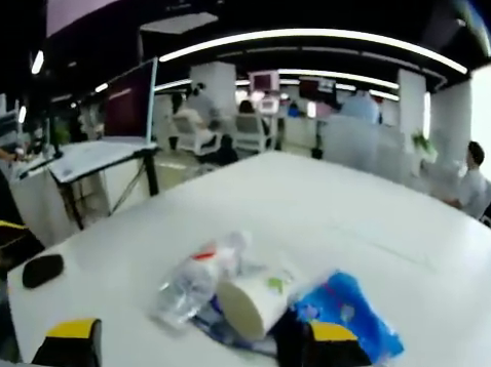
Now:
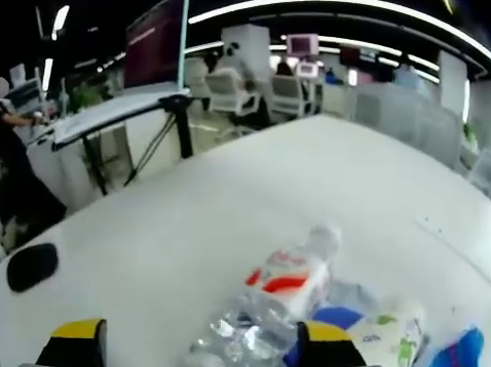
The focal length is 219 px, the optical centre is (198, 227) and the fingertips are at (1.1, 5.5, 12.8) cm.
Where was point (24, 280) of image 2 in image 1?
[35, 279]
